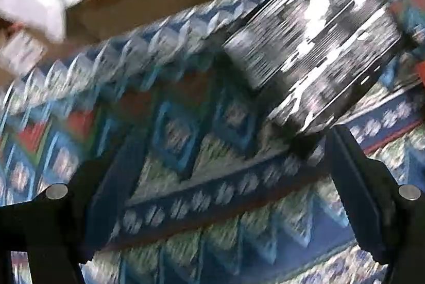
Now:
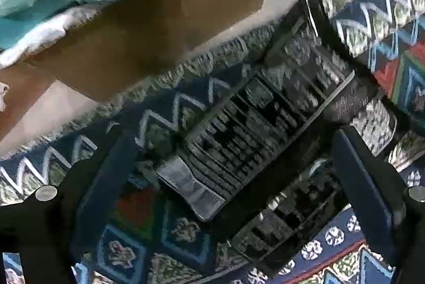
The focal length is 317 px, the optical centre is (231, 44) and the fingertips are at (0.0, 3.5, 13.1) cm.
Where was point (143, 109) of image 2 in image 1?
[213, 11]
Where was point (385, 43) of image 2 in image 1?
out of view
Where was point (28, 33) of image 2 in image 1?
out of view
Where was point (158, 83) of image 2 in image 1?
[223, 0]
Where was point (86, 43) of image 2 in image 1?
[136, 0]
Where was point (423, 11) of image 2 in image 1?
out of view
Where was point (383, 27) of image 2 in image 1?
out of view
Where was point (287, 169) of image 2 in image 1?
[319, 53]
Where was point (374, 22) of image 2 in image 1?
out of view
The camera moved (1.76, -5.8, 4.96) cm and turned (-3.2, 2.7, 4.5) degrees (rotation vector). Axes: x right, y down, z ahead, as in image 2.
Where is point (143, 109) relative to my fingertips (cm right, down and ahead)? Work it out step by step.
Match in image 1: (213, 11)
Lens distortion: small
Without the rotation = (213, 11) rotated by (3.2, -2.7, -4.5) degrees = (195, -5)
Shift in y = -5 − 109 = -114 px
Pixels from centre = -5 − 44 = -49 px
Depth = (focal length × move down − pixels from centre × move ahead) ÷ shift = (317 × (-5.8) − (-49) × 4.96) ÷ (-114) = (-1838.6 − (-243.04)) ÷ (-114) = -1595.56 ÷ (-114) = 14.0 cm
Right of the camera ≈ -4.1 cm
Down from the camera ≈ 3.0 cm
Offset = (right, down, depth) − fingertips = (-4.1, 3.0, 14.0) − (0.0, 3.5, 13.1) = (-4.1, -0.5, 0.9) cm
Would the fingertips close on that exact spot? maybe
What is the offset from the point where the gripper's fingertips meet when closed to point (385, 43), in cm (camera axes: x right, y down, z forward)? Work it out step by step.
Match in image 1: out of view, so can't triangulate
Depth ≈ 15.2 cm
Right of the camera ≈ 8.0 cm
Down from the camera ≈ 0.0 cm
Offset = (right, down, depth) − fingertips = (8.0, 0.0, 15.2) − (0.0, 3.5, 13.1) = (8.0, -3.5, 2.1) cm
Would the fingertips close on that exact spot? no
